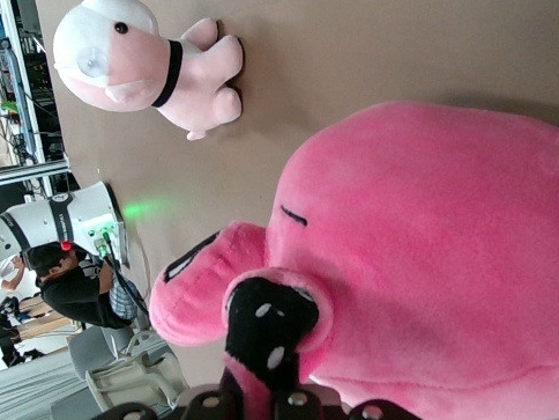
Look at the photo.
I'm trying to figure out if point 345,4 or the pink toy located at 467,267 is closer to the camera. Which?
The pink toy located at 467,267.
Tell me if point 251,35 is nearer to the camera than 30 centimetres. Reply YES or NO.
NO
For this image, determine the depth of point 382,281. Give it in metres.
Point 382,281 sits about 0.16 metres away.
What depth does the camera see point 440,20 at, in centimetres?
That's 27 centimetres.
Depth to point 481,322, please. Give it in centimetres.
It's 15 centimetres away.
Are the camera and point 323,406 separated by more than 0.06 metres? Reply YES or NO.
YES
